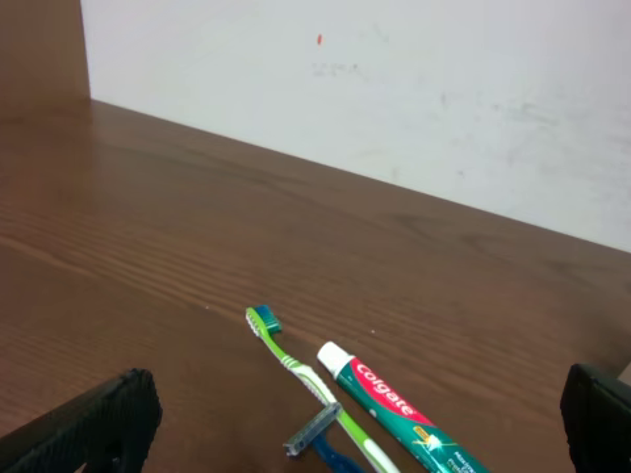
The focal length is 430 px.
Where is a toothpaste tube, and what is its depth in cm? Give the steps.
Location: (416, 431)
Edge pixels: (387, 430), (410, 404)
Span in pixels = √((410 - 387)² + (430 - 404)²) = 35 px
Physical span ≈ 2.1 cm
Distance = focal length × physical span / span in pixels = 430 × 2.1 / 35 = 25.8 cm
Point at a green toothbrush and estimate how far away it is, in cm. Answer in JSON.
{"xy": [260, 317], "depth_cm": 33.0}
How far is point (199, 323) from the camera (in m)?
0.327
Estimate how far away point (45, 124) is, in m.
0.571
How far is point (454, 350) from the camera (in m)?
0.358
